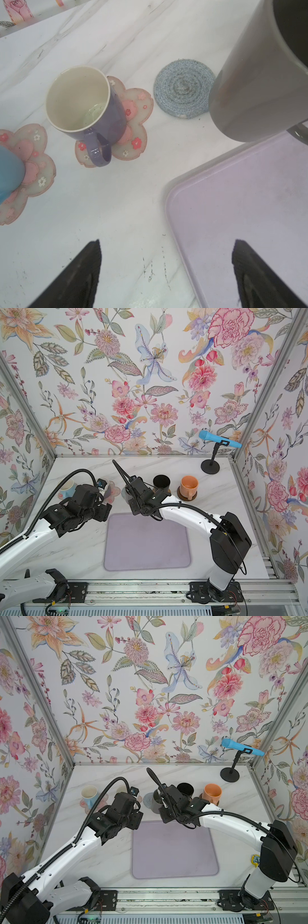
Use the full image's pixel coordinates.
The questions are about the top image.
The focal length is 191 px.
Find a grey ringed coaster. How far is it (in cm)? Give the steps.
Location: (182, 93)
Edges: (176, 117), (188, 59)
Span in pixels = sqrt((188 - 176)**2 + (117 - 59)**2) = 59 px
Actual span ~ 10.4 cm
Distance = focal length * actual span / span in pixels = 191 * 10.4 / 59 = 33.7 cm
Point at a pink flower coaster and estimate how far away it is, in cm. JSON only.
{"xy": [36, 161], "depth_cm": 31.5}
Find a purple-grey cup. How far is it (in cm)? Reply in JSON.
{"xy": [89, 110], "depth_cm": 31.8}
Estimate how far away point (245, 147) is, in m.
0.287
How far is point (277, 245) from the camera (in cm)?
24.7
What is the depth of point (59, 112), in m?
0.257
